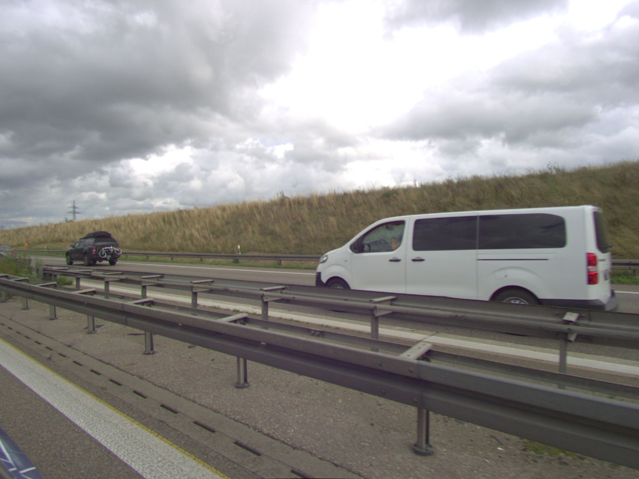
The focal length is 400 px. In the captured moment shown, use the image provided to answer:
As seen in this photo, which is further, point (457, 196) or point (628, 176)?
point (457, 196)

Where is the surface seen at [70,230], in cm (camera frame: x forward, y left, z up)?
(7409, 4696, 156)

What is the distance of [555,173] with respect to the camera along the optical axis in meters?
25.5

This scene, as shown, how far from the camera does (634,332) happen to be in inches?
128

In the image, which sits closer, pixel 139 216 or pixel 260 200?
pixel 260 200

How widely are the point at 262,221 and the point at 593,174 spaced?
85.9 feet

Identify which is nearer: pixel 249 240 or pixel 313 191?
pixel 249 240

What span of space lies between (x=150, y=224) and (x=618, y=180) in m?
51.7

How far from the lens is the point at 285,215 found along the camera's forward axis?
37.6 m

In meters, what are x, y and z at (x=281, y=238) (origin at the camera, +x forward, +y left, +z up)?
(33.39, 3.20, 0.08)

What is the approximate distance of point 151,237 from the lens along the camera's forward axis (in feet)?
163

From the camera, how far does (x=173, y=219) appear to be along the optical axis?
5230 centimetres

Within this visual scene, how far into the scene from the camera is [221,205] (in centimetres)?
4791

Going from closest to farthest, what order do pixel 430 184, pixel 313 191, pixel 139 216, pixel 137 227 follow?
pixel 430 184, pixel 313 191, pixel 137 227, pixel 139 216

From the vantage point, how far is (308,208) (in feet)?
122

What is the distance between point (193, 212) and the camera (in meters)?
51.6

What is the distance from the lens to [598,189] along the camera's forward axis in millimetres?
22592

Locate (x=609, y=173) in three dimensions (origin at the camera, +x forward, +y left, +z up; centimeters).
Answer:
(2352, -1680, 374)

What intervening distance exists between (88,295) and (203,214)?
3739cm

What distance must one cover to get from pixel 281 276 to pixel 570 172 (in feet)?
66.6

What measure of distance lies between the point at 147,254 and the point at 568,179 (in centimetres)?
3074

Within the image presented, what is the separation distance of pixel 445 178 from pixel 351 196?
8169mm

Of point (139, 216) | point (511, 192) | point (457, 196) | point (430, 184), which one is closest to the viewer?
point (511, 192)
